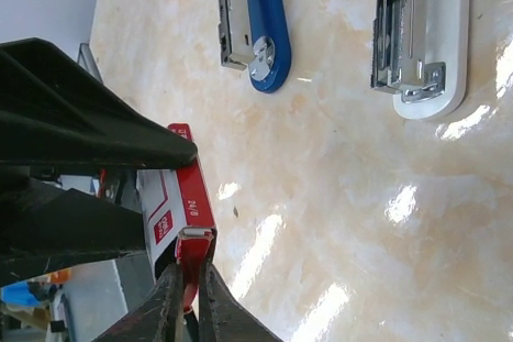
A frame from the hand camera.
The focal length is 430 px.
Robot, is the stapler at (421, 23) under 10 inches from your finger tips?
yes
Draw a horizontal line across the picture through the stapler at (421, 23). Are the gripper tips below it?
yes
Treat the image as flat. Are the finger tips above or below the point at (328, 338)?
above
